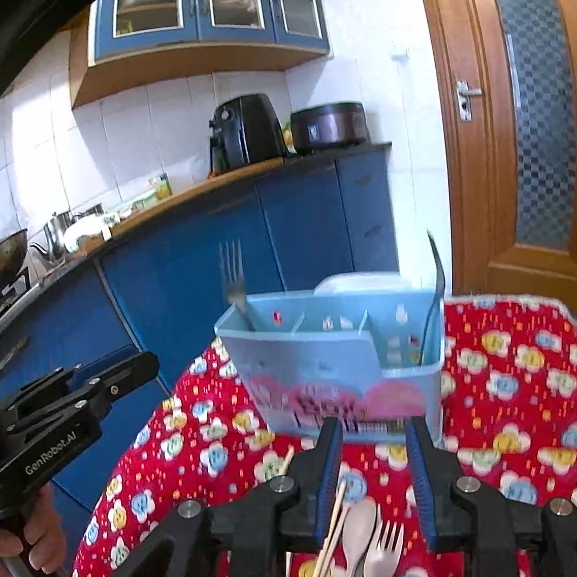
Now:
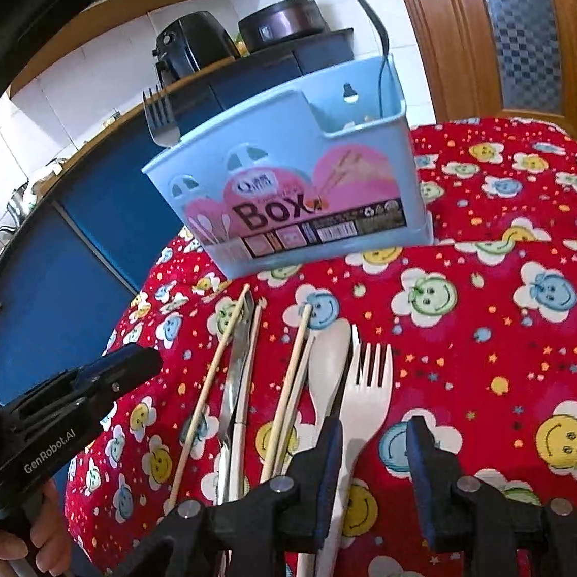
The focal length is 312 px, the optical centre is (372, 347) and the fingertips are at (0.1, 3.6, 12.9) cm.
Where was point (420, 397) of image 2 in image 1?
[419, 561]
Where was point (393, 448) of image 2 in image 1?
out of view
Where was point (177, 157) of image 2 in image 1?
[255, 343]
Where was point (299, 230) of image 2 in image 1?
[343, 422]
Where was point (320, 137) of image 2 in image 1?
[378, 374]
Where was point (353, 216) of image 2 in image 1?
[387, 421]
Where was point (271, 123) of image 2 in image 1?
[343, 353]
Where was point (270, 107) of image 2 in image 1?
[344, 343]
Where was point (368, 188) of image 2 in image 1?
[404, 408]
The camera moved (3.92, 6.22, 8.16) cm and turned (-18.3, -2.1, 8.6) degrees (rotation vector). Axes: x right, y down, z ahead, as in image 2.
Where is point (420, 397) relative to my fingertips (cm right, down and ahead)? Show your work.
Same point in image 1: (419, 561)
Lens distortion: too large to triangulate
Depth ≈ 15.5 cm
Right of the camera = (x - centre x) · depth / focal length = (420 - 372) · 15.5 / 312 = 2.4 cm
Down from the camera = (y - centre y) · depth / focal length = (397 - 347) · 15.5 / 312 = 2.5 cm
Offset = (right, down, depth) - fingertips = (2.4, 2.5, 15.5) - (0.1, 3.6, 12.9) = (2.3, -1.1, 2.6) cm
Would closing now pinch that exact spot? no
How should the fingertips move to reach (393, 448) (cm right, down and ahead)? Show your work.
Same point in image 1: out of view, so can't triangulate
Depth ≈ 14.4 cm
Right of the camera ≈ 1.0 cm
Down from the camera ≈ 4.9 cm
Offset = (right, down, depth) - fingertips = (1.0, 4.9, 14.4) - (0.1, 3.6, 12.9) = (0.9, 1.3, 1.5) cm
Would closing now pinch that exact spot? maybe
